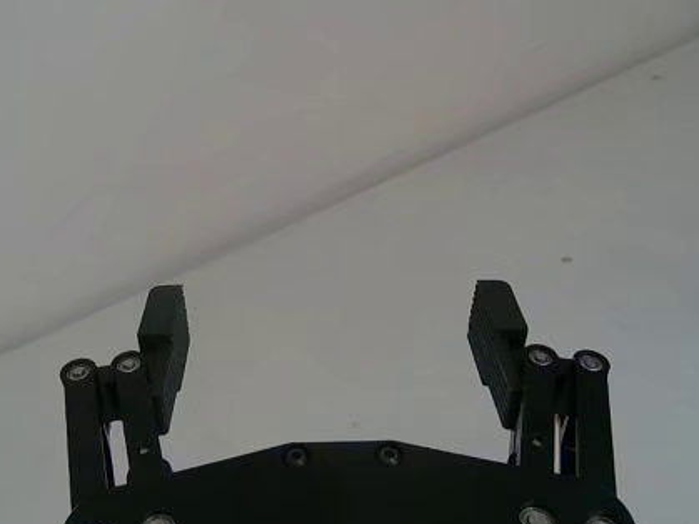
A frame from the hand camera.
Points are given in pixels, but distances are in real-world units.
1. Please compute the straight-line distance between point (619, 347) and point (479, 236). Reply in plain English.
Around 107 mm, point to point.
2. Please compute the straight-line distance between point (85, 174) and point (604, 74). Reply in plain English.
Around 424 mm, point to point.
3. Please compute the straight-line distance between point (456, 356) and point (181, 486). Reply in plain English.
Around 214 mm, point to point.
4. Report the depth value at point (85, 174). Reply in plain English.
Depth: 348 mm.
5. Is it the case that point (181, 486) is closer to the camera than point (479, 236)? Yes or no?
yes
